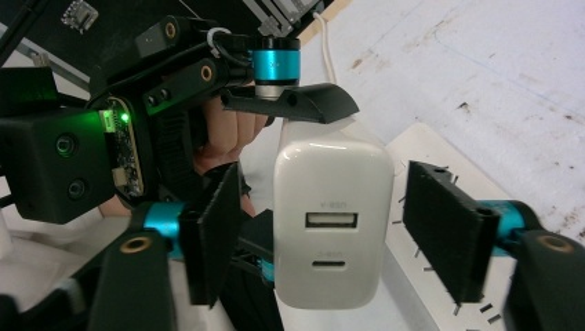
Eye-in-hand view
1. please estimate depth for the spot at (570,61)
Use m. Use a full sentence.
The spot at (570,61) appears at a camera distance of 0.239 m.
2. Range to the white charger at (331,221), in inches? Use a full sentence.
The estimated depth of the white charger at (331,221) from the camera is 3.3 in.
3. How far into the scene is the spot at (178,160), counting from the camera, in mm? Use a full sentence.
The camera sees the spot at (178,160) at a depth of 151 mm.
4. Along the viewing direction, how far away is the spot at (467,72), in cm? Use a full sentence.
The range from the camera to the spot at (467,72) is 29.2 cm.
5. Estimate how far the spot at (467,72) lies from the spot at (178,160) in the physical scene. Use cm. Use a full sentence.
The direct distance between the spot at (178,160) and the spot at (467,72) works out to 28.3 cm.
